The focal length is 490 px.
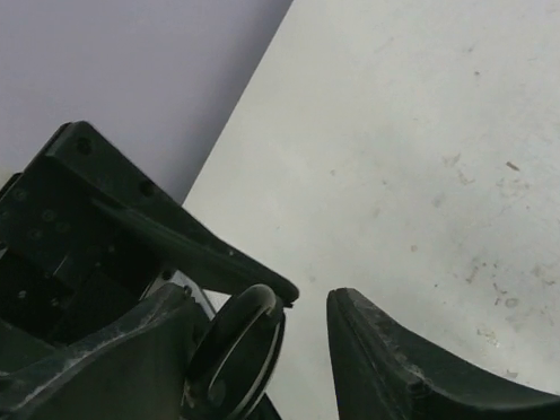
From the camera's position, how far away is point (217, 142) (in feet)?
2.38

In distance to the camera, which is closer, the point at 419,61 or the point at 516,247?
the point at 516,247

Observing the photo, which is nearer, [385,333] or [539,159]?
[385,333]

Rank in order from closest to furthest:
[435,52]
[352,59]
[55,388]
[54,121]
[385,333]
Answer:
[55,388]
[385,333]
[435,52]
[352,59]
[54,121]

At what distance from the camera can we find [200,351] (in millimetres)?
179

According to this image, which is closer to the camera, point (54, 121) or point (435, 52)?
point (435, 52)

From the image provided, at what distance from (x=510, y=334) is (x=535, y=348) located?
0.02 m

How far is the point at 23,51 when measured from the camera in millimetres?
576

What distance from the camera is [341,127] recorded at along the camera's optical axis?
559mm

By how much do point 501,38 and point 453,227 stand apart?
17.3 cm

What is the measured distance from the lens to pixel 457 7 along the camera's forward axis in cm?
48.3

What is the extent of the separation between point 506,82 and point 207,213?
0.43 metres

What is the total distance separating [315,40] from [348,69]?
0.254ft

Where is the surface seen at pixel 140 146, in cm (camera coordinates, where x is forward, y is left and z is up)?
(71.9, 20.5, 9.3)

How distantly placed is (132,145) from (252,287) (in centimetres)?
57.5

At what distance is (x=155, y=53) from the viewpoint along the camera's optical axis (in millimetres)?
656

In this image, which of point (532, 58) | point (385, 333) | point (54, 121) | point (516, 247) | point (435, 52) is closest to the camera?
point (385, 333)

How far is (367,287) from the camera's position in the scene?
19.24 inches

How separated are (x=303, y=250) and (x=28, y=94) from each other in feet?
1.28

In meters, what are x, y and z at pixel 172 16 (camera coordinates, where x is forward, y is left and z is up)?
(0.640, 0.140, 0.250)

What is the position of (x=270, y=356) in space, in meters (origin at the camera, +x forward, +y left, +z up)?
(0.188, 0.004, -0.057)

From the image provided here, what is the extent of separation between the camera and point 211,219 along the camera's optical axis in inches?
27.45

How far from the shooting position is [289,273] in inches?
22.31
